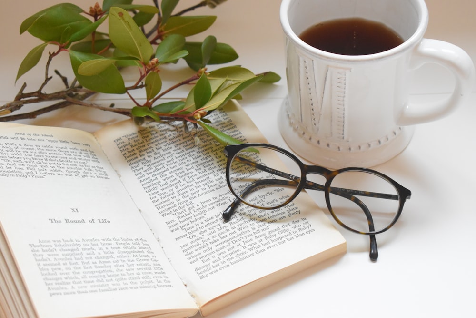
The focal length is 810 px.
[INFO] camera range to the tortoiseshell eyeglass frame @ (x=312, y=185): 581 mm
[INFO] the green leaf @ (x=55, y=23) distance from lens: 589 mm
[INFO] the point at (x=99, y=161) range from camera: 589 mm
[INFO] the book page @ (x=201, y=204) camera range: 573 mm
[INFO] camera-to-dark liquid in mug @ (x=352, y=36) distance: 576 mm
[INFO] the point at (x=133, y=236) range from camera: 546 mm
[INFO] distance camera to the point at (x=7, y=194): 527 mm
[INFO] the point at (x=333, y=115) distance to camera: 559 mm
